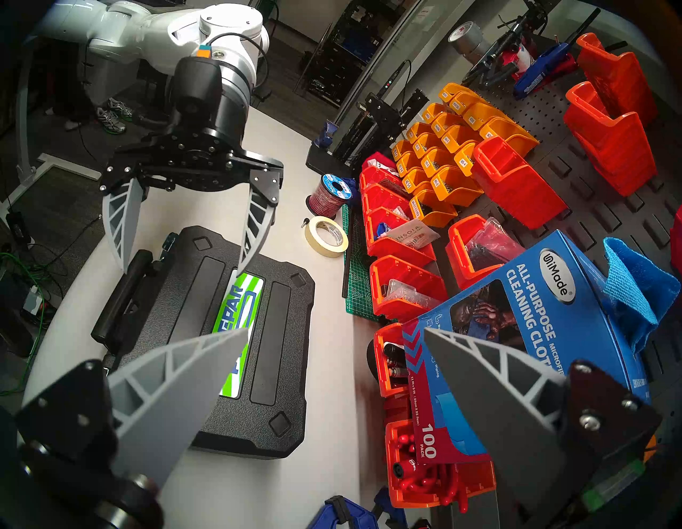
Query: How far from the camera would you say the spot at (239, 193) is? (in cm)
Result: 59.2 cm
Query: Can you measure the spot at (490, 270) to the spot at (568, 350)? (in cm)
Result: 15.4 cm
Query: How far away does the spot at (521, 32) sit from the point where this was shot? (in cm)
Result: 42.8 cm
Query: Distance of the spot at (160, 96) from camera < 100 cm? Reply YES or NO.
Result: NO
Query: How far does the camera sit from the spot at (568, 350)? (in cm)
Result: 17.9 cm
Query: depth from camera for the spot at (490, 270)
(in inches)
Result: 12.6 in
